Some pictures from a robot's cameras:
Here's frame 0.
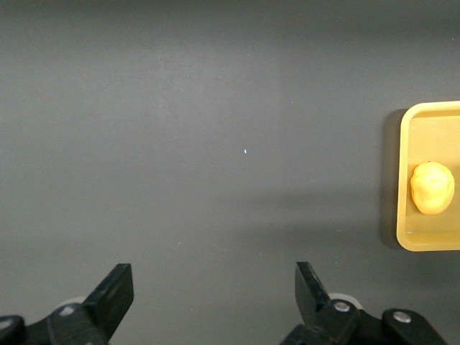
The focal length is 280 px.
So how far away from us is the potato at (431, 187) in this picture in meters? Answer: 0.460 metres.
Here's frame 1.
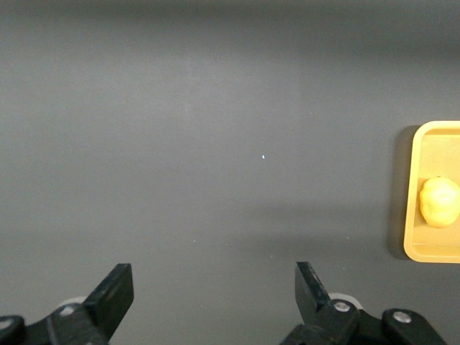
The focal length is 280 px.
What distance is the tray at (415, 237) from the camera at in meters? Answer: 0.540 metres.
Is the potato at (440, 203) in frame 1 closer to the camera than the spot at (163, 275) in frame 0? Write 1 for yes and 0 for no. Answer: 1
